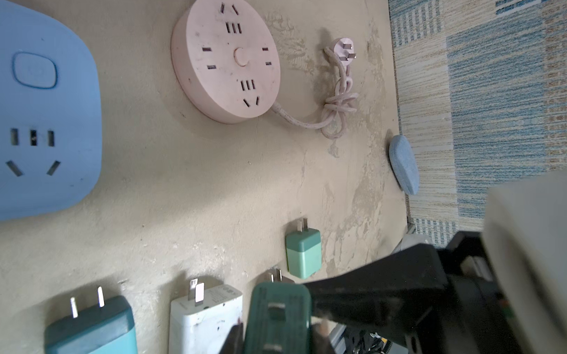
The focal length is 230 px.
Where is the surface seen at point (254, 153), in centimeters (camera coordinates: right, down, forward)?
(-3.0, -2.2, 23.9)

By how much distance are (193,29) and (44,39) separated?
0.091 metres

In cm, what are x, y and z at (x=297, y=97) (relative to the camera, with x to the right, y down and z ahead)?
(1.7, -9.2, 28.6)

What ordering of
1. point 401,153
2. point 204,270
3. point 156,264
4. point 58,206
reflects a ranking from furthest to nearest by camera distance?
1. point 401,153
2. point 204,270
3. point 156,264
4. point 58,206

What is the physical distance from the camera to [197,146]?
194 mm

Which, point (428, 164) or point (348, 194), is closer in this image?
point (348, 194)

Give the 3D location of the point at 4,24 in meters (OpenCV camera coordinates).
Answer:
(-0.121, -0.062, 0.097)

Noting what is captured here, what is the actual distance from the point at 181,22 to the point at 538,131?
63.8cm

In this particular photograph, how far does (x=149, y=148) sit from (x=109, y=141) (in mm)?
24

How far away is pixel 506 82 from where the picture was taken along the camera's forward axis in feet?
1.553

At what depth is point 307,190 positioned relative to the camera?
30.8 cm

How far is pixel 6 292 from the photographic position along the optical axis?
12.2cm

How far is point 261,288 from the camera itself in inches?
3.99

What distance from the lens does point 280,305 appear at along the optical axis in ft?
0.313

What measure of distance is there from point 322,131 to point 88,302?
0.284 metres

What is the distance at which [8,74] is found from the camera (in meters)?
0.099

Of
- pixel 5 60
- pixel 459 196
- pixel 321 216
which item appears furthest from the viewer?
pixel 459 196

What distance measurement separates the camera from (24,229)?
126mm

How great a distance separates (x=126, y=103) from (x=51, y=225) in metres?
0.082

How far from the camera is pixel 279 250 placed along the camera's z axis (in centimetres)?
27.4

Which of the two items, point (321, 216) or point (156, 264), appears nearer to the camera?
point (156, 264)

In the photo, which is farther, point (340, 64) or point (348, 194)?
point (348, 194)

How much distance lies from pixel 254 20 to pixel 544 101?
56.5 cm
